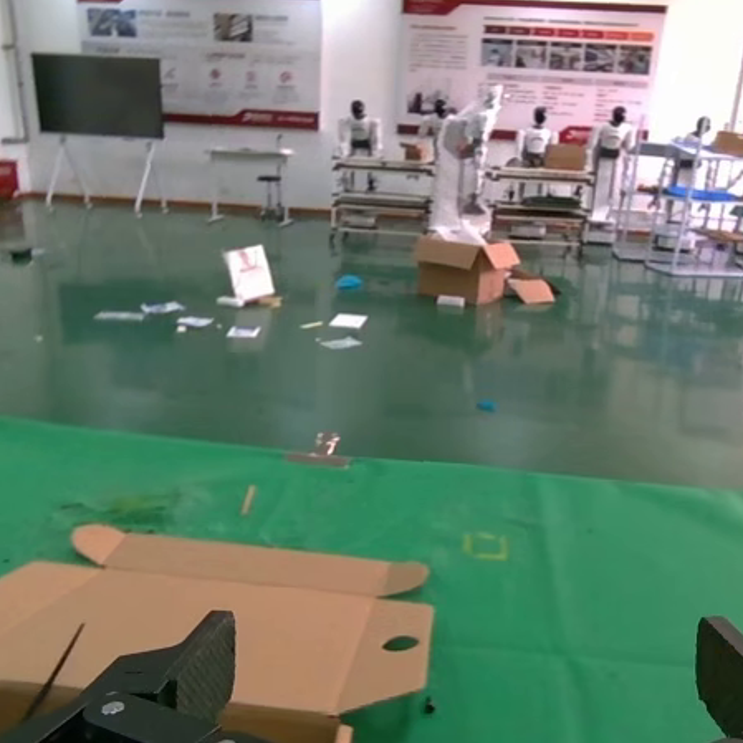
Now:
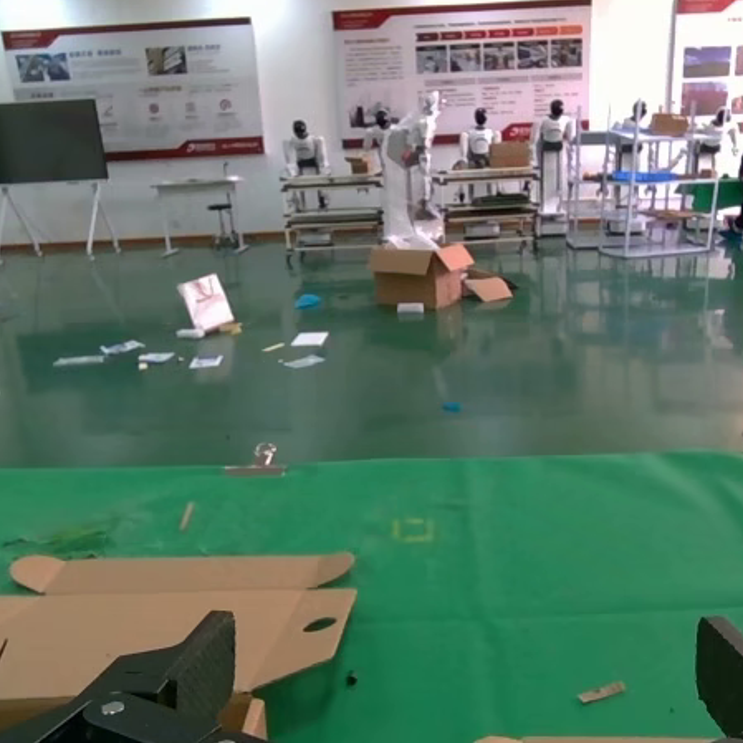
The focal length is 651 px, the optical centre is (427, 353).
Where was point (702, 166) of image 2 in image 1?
out of view
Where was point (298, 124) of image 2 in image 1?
[356, 105]
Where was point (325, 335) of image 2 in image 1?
[363, 318]
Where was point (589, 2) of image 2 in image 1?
[664, 10]
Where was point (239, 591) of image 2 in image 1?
[306, 591]
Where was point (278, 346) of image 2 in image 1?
[316, 324]
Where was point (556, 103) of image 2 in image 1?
[619, 110]
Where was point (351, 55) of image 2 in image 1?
[416, 40]
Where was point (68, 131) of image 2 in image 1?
[130, 88]
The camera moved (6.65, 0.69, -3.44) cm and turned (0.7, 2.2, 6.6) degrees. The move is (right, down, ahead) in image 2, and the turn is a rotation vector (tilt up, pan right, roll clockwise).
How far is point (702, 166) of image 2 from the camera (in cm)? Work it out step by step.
Match in image 1: out of view, so can't triangulate
Depth ≈ 659.1 cm
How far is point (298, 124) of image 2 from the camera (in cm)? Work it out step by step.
Match in image 1: (356, 105)
Lens distortion: small
Without the rotation = (356, 105) rotated by (-0.7, -2.2, -6.6) degrees = (303, 124)
Disparity in x = 303 - 298 = 5 px, too small to triangulate
Depth ≈ 707.6 cm
